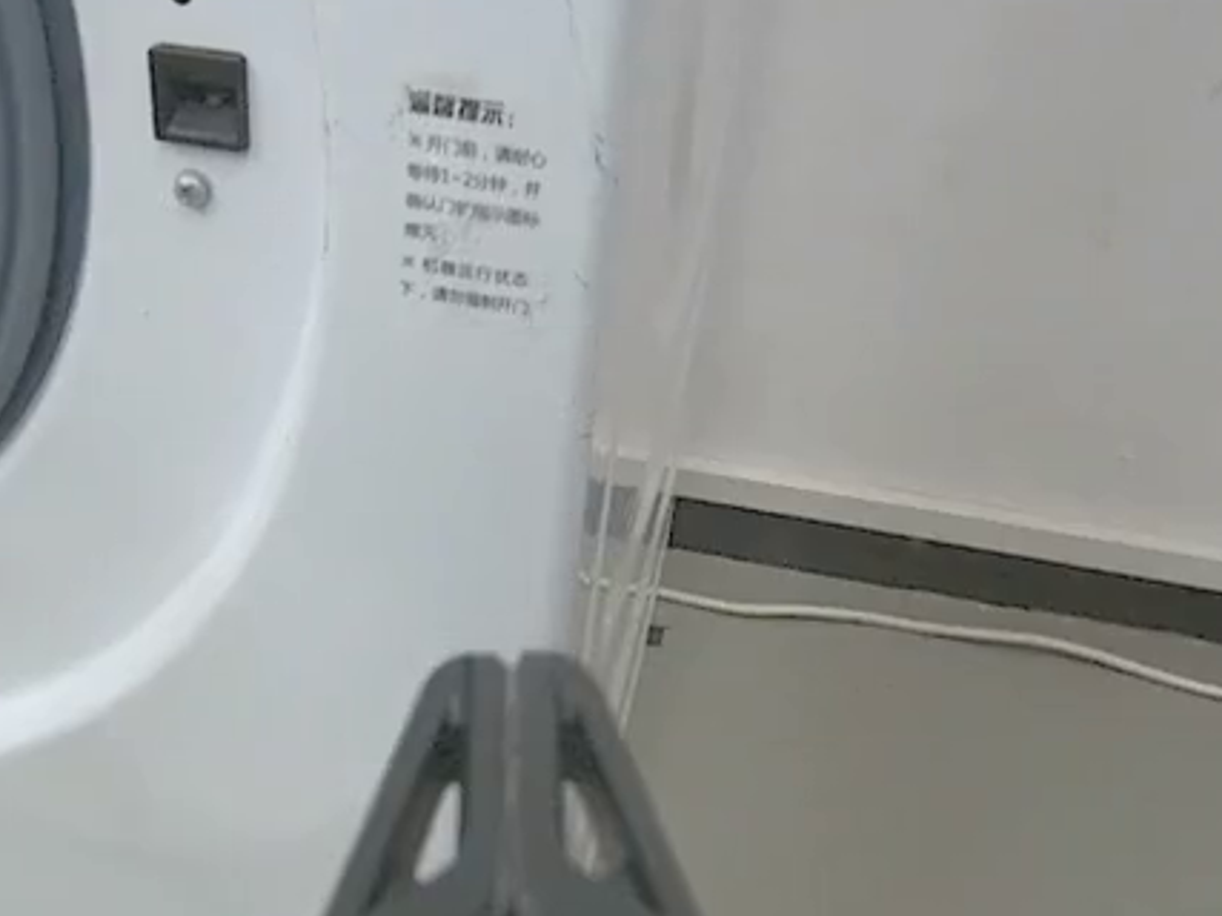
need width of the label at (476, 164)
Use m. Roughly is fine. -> 0.03 m
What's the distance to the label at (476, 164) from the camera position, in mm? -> 293 mm
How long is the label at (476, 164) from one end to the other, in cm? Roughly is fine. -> 4 cm
